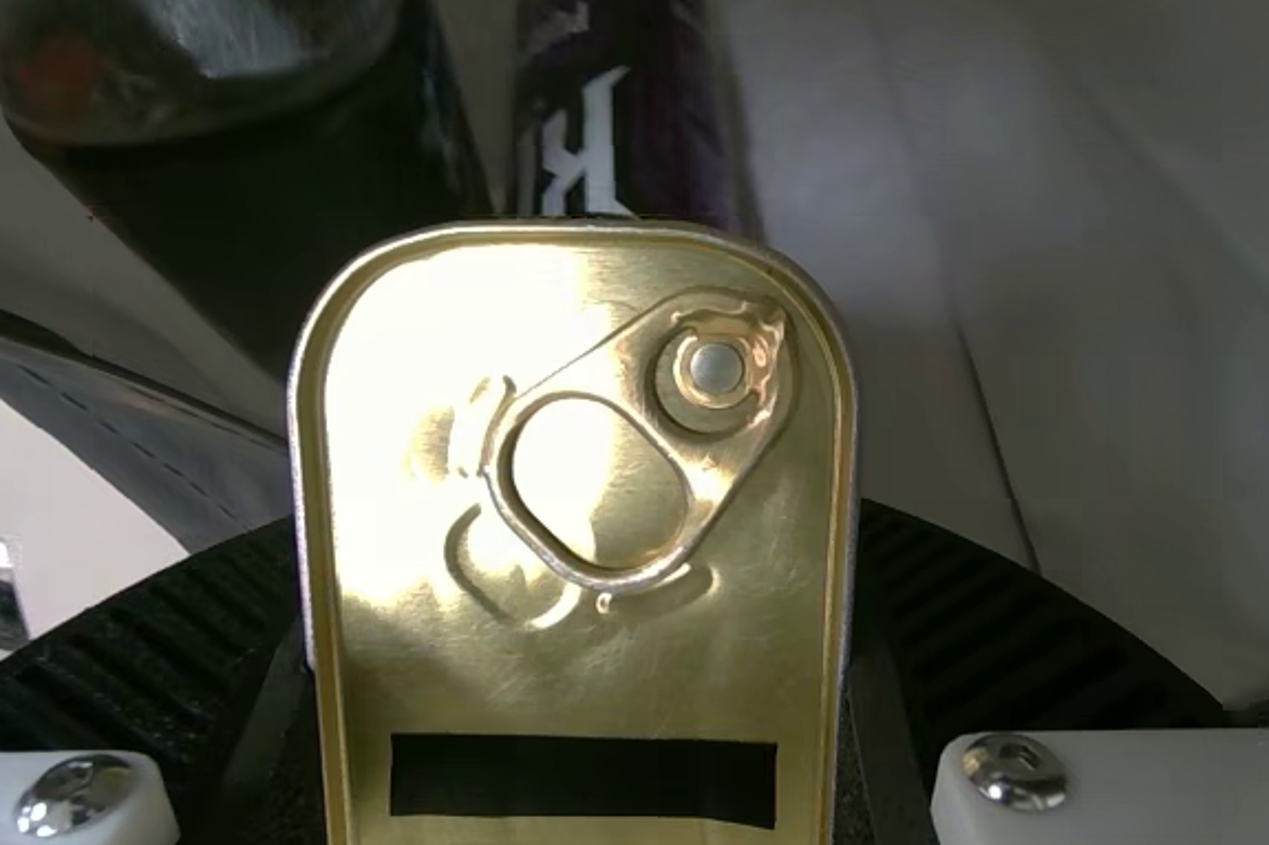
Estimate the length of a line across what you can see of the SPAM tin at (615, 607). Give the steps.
Physical size: about 5.3 cm
Edge pixels: (307, 607), (846, 607)
Size in the image = 846 - 307 = 539 px
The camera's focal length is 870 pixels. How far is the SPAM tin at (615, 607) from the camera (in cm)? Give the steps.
Distance from the camera = focal length * physical size / size in the image = 870 * 5.3 / 539 = 8.6 cm
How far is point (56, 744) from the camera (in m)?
0.072
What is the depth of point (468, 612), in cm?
8.5
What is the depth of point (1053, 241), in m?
0.252
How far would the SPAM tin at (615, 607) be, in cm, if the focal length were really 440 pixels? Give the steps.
Distance from the camera = focal length * physical size / size in the image = 440 * 5.3 / 539 = 4.3 cm
